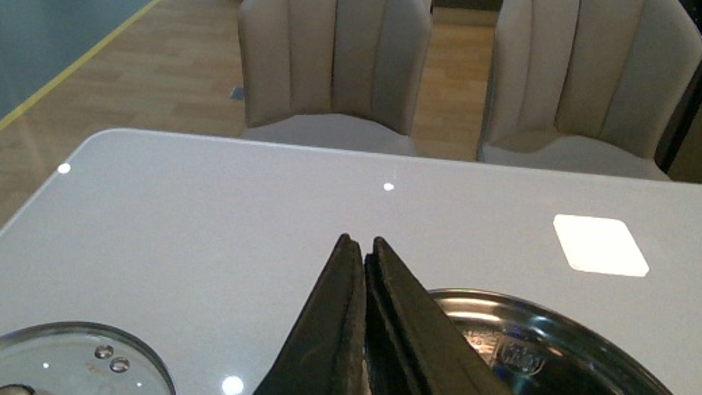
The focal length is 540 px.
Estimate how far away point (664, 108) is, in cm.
128.5
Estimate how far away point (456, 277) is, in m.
0.594
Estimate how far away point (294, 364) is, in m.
0.067
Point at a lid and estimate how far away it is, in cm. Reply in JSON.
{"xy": [60, 387], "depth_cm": 46.4}
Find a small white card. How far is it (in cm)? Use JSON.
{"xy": [598, 245], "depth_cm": 64.2}
